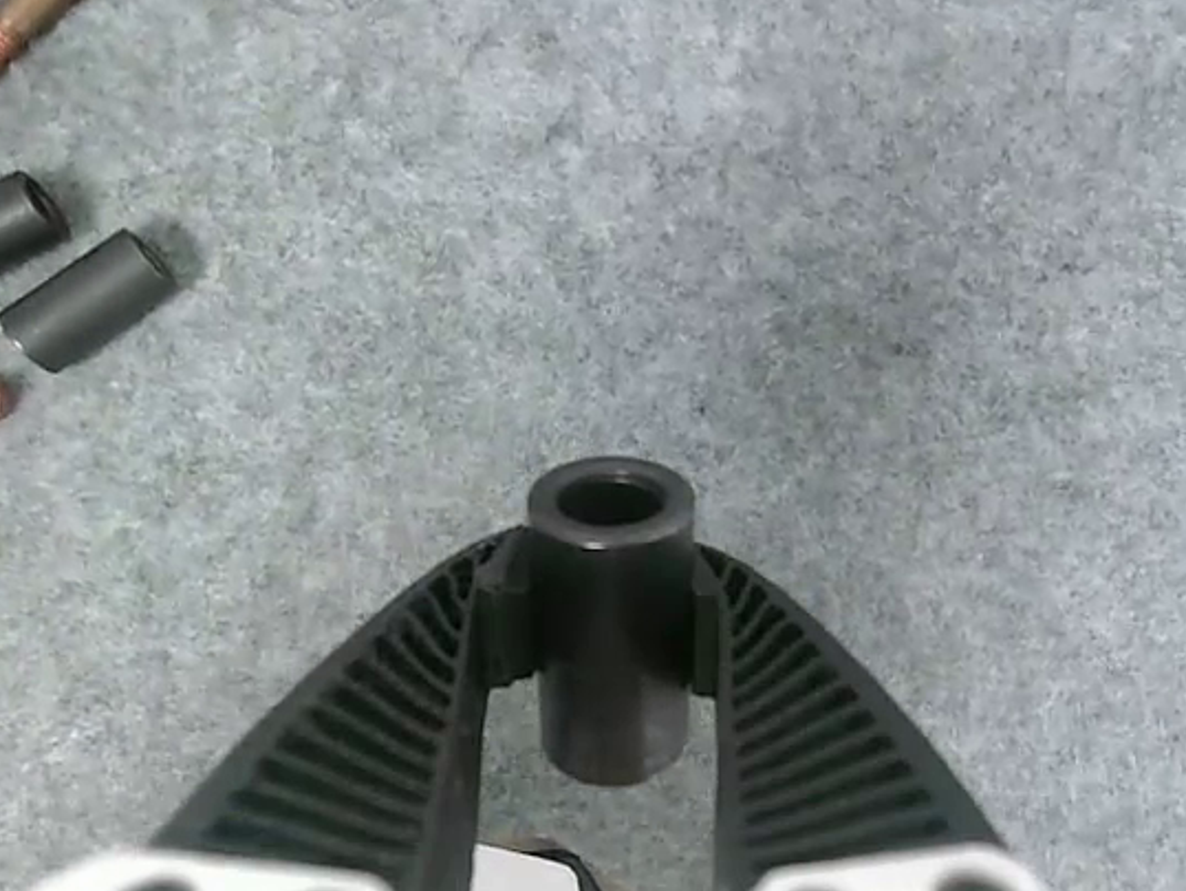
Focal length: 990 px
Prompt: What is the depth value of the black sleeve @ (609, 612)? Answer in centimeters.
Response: Looks like 11.8 cm.

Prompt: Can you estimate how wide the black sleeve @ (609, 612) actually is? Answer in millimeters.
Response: 20 mm

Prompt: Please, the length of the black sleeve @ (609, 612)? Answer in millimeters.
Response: Roughly 43 mm at its longest.

